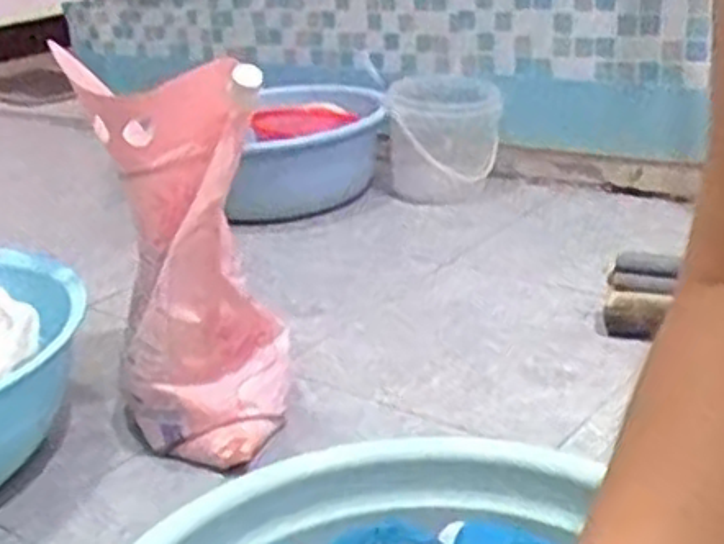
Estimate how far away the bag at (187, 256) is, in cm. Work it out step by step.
Edge pixels: (50, 41), (241, 465)
Actual span ≈ 37.9 cm
Apparent span = sqrt((241 - 50)^2 + (465 - 41)^2) = 465 px
Focal length ≈ 1020 px
Depth = focal length * actual span / apparent span = 1020 * 37.9 / 465 = 83.1 cm
